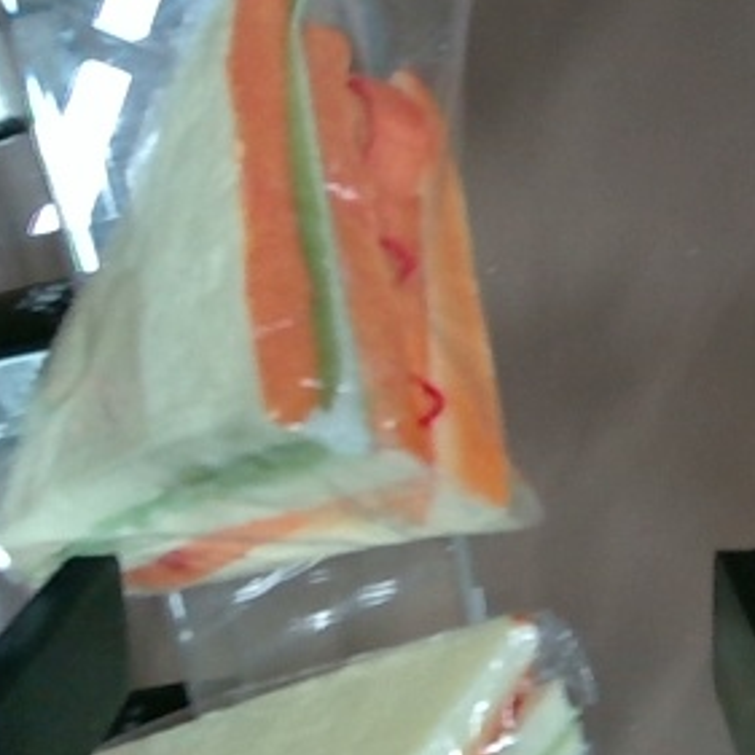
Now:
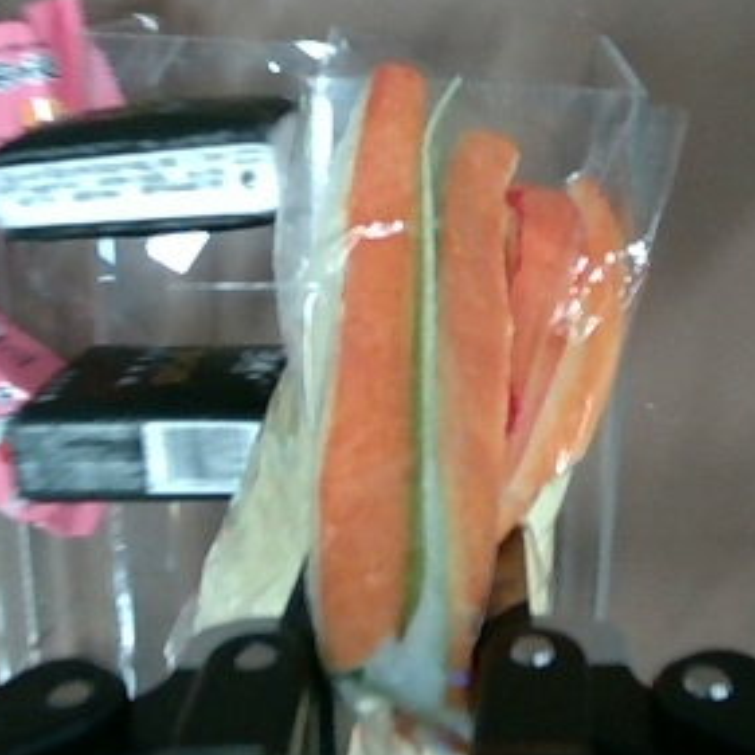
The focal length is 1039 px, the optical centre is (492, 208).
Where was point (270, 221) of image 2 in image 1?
[6, 134]
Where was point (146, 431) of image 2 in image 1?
out of view
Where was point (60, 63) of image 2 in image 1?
out of view
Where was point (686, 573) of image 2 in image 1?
[565, 426]
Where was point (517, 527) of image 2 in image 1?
moved
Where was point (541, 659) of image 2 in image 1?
on the gripper
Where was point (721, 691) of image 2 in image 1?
on the gripper
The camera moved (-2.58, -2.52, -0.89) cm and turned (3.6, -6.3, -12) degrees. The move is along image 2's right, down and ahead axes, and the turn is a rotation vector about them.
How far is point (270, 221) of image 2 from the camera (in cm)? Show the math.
Match in image 1: (6, 134)
Lens distortion: small
Corrected for the turn = (6, 134) rotated by (-3.6, 6.3, 12) degrees = (158, 118)
Shift in x = 158 - 270 = -112 px
Pixels from centre = 158 - 492 = -334 px
Depth = (focal length · move right - pixels from centre · move ahead) / shift = (1039 · (-2.58) - (-334) · (-0.89)) / (-112) = (-2680.62 - 297.26) / (-112) = -2977.88 / (-112) = 26.6 cm
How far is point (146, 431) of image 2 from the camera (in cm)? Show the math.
Match in image 1: out of view, so can't triangulate
Estimated depth ≈ 26.9 cm
